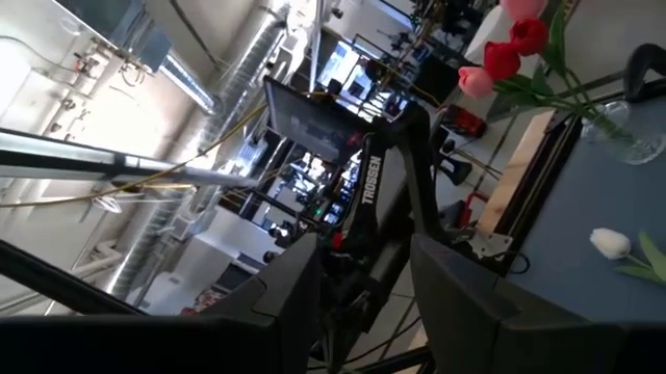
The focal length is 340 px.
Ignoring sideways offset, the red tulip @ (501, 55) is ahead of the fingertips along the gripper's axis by 29.6 cm.
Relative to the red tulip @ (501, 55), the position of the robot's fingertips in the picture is lower.
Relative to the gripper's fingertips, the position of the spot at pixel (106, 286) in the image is lower.
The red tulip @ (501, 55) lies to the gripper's right.
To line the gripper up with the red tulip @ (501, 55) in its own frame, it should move 16.8 cm to the right and 6.3 cm up.
